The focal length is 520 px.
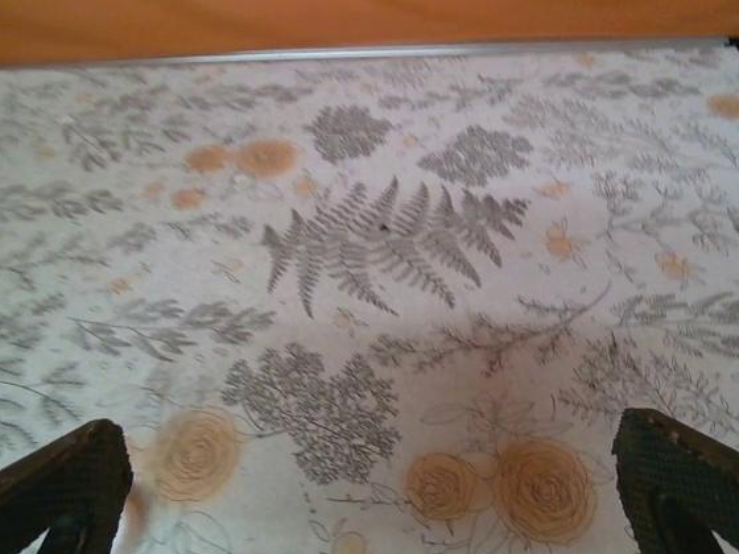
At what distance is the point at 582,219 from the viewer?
29.3 centimetres

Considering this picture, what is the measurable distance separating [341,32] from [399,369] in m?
0.329

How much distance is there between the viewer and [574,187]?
30.9cm

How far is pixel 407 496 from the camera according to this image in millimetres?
206

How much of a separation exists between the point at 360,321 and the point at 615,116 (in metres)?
0.235

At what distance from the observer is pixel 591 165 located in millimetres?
320

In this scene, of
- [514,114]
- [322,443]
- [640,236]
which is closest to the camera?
[322,443]

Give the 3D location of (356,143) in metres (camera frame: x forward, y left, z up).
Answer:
(0.344, 0.008, 0.090)

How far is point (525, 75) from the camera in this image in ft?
1.258

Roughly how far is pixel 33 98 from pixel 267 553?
0.391 meters

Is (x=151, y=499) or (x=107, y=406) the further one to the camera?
(x=107, y=406)

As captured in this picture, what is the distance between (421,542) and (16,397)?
197mm

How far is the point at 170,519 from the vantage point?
205 millimetres

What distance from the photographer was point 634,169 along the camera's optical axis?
1.037ft

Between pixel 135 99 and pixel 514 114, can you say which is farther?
pixel 135 99

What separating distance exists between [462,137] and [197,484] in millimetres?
258

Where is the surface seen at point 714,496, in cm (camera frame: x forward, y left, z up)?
(7.0, -4.7, -3.0)

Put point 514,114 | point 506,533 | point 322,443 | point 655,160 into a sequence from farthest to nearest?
point 514,114, point 655,160, point 322,443, point 506,533

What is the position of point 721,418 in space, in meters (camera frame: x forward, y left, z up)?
(0.220, -0.150, -0.060)

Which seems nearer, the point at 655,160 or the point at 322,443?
the point at 322,443

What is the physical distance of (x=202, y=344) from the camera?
9.98 inches

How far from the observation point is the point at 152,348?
9.96 inches

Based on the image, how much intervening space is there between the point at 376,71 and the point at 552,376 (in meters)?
0.272
